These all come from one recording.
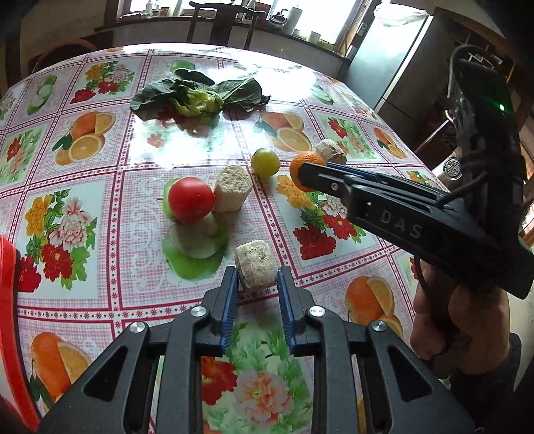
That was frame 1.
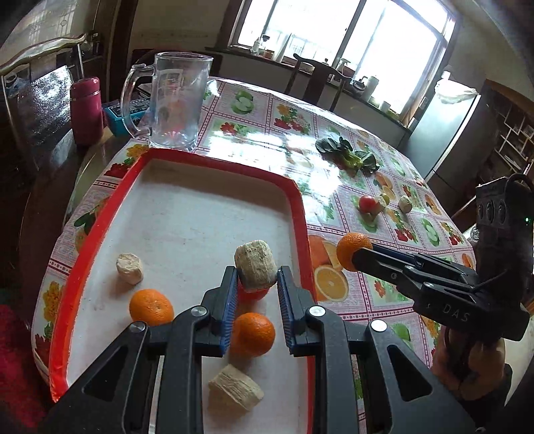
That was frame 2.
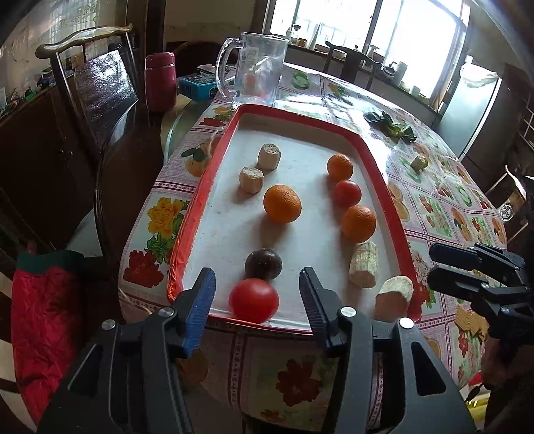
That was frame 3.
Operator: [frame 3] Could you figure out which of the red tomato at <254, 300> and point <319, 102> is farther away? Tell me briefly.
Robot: Point <319, 102> is more distant.
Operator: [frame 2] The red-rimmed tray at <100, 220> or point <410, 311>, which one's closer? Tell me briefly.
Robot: The red-rimmed tray at <100, 220>.
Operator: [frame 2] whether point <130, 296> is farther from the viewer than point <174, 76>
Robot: no
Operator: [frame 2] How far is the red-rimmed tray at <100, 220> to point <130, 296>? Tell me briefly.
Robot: 75 millimeters or so.
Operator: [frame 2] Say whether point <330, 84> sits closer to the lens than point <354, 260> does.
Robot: no
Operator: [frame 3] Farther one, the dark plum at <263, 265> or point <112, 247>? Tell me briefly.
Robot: The more distant is point <112, 247>.
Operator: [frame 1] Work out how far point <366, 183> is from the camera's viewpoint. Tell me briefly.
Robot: 102 millimeters or so.
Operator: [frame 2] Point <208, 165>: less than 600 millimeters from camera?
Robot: yes
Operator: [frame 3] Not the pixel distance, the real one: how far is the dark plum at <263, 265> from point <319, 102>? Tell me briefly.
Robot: 448 millimeters
